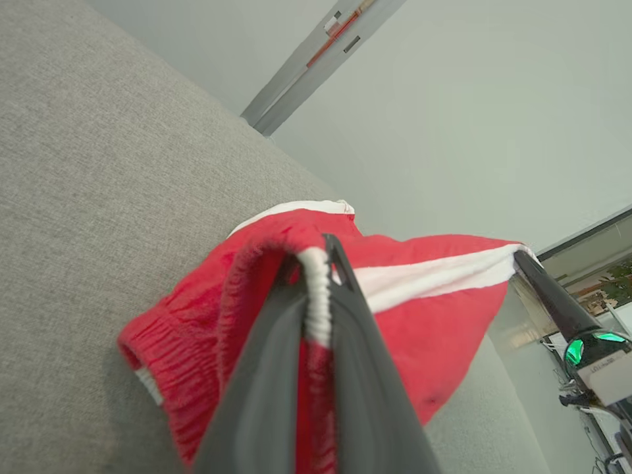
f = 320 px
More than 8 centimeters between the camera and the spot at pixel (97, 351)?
yes
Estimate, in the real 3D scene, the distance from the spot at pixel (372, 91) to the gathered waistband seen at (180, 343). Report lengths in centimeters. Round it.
Estimated: 63 centimeters.
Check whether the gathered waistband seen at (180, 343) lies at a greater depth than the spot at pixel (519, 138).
no
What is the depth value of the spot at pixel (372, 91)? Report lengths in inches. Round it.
About 25 inches.
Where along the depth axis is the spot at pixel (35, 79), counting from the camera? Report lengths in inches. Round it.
Roughly 7 inches.
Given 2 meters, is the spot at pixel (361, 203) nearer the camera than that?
yes
